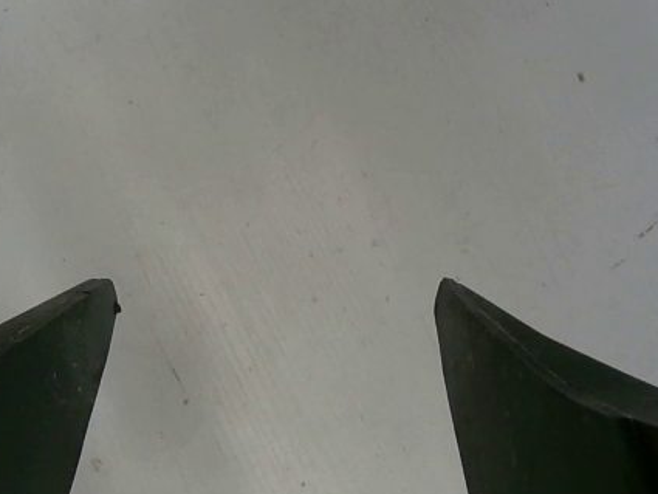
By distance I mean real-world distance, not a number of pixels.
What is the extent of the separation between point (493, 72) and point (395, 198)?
0.375ft

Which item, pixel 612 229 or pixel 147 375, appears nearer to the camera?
pixel 147 375

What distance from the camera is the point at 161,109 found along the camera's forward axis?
311 millimetres

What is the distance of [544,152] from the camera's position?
39.2 centimetres

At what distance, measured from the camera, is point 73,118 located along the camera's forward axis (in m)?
0.294

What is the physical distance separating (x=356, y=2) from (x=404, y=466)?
26.7 centimetres

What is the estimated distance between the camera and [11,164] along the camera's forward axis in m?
0.281

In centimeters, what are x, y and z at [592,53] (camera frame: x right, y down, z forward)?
(18.1, -13.4, 42.1)

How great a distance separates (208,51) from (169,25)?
25 mm

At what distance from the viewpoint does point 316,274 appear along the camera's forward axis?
32.6 cm

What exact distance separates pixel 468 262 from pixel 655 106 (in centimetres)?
19.9

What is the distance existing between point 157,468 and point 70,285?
95 mm

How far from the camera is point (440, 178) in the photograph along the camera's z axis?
1.189 ft

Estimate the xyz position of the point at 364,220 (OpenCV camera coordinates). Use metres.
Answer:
(0.020, -0.015, 0.341)

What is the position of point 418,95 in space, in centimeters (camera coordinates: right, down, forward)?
(5.4, -9.2, 36.6)

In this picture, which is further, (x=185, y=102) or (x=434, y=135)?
(x=434, y=135)

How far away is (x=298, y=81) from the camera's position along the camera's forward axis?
1.117ft

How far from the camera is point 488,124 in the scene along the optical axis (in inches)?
14.99

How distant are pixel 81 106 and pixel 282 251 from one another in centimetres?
12.6

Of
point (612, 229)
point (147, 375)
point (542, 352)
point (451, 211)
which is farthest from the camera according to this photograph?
point (612, 229)

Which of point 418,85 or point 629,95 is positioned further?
point 629,95

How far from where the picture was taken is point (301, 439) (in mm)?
310

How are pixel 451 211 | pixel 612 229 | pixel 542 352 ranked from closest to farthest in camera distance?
pixel 542 352
pixel 451 211
pixel 612 229
